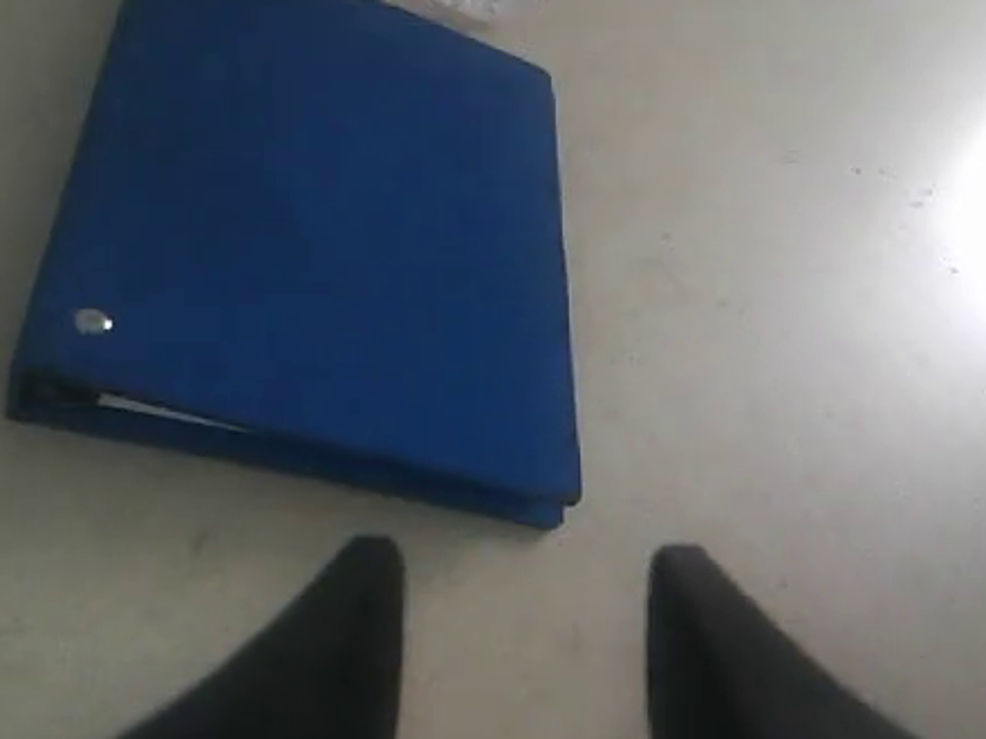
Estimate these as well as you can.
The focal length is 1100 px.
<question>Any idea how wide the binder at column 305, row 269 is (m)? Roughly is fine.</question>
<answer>I'd estimate 0.14 m.</answer>
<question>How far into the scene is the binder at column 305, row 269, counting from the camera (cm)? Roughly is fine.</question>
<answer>I'd say 29 cm.</answer>
